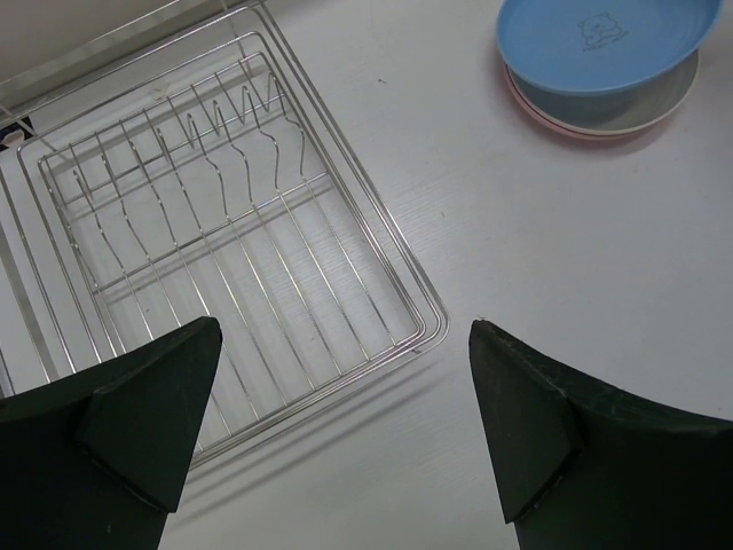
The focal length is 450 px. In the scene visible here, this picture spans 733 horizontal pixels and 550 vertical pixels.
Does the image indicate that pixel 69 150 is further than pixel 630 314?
Yes

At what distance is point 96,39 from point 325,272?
0.386 m

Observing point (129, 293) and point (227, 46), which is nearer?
point (129, 293)

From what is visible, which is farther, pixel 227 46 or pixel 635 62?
pixel 227 46

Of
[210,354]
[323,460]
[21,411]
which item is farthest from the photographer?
[323,460]

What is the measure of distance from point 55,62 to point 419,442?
1.935 ft

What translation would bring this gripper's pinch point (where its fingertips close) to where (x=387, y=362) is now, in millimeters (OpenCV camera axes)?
(36, 67, 306)

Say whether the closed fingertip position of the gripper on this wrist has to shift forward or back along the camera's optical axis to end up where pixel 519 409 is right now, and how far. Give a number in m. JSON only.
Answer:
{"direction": "back", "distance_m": 0.048}

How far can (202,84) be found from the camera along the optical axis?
1.742 ft

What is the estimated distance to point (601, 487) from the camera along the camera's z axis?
6.6cm

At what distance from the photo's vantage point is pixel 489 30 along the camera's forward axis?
0.532 meters

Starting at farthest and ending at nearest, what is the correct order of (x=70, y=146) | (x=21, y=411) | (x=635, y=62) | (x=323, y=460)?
(x=70, y=146), (x=635, y=62), (x=323, y=460), (x=21, y=411)

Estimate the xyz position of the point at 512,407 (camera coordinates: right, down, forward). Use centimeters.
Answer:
(3.7, 3.0, 10.6)

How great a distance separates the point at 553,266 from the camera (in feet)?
1.543

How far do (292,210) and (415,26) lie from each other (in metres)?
0.271

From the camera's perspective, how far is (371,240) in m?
0.484

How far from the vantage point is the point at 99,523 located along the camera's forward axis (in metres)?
0.085

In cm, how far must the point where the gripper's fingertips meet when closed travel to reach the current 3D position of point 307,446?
33.2

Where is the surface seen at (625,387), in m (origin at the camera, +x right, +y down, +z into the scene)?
(0.266, 0.108, 0.442)

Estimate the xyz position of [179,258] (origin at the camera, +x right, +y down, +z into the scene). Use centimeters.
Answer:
(-19.4, -2.3, 48.7)

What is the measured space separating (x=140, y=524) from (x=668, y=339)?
504mm

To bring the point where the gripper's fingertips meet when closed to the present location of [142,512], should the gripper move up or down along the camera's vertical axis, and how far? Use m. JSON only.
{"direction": "down", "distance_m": 0.036}

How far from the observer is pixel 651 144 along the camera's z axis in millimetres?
494

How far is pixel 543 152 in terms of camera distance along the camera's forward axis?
19.57 inches

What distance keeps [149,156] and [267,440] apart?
1.127 ft

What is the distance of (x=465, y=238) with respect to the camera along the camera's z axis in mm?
480

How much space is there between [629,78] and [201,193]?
0.472 metres
